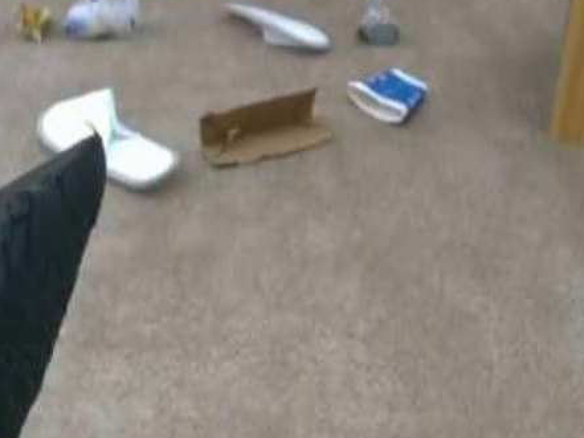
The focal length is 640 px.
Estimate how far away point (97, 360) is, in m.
0.693
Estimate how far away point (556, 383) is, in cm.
70.3
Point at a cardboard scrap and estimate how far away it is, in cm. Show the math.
Position in the image: (282, 126)
Endpoints: (201, 145), (316, 118)
Apparent size = √((316 - 201)² + (145 - 118)²) = 118 px
True size ≈ 19.7 cm
Depth = focal length × true size / apparent size = 640 × 19.7 / 118 = 106.8 cm
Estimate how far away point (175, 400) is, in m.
0.662
